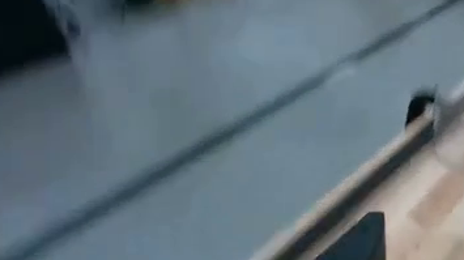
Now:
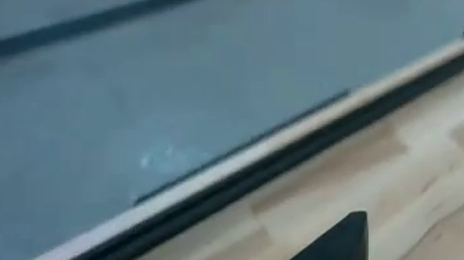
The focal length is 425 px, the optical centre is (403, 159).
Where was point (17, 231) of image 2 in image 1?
out of view
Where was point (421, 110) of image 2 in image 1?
[378, 204]
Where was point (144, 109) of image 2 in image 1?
out of view
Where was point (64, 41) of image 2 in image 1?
[55, 246]
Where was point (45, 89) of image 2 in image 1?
out of view
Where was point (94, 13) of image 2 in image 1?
[81, 213]
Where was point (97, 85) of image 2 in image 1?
out of view
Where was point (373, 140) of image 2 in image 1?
hidden
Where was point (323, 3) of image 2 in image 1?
[290, 144]
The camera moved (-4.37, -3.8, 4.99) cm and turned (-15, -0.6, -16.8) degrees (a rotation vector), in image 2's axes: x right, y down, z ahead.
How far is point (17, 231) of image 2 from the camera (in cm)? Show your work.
In image 1: out of view, so can't triangulate
Depth ≈ 108.4 cm
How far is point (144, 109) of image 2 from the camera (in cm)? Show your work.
In image 1: out of view, so can't triangulate
Depth ≈ 132.9 cm
